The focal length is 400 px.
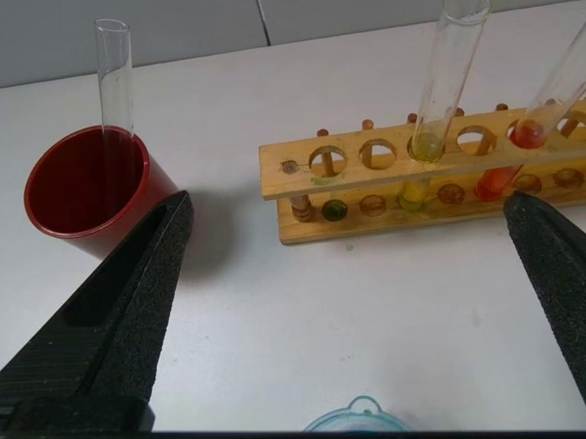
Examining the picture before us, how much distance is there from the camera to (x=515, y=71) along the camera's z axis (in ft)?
1.177

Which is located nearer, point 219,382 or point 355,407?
point 355,407

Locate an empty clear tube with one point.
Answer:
(115, 76)

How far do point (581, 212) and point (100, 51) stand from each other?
0.344 metres

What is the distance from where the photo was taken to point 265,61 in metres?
0.409

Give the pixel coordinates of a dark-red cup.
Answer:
(63,226)

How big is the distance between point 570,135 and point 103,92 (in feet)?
0.899

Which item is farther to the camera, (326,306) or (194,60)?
(194,60)

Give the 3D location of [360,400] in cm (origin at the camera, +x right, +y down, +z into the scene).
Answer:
(4.5, 12.0, 26.4)

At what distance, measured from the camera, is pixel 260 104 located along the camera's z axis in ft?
1.265

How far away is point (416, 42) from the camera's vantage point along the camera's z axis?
391 mm

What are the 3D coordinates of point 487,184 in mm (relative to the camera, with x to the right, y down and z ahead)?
(140, -25, 279)

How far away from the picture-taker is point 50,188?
278 mm

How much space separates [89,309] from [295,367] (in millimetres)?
222

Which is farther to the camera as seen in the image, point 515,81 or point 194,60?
point 194,60

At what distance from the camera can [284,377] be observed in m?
0.279

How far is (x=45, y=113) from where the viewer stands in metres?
0.421

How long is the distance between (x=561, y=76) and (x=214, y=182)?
0.871 ft

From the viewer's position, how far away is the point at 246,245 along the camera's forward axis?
327mm
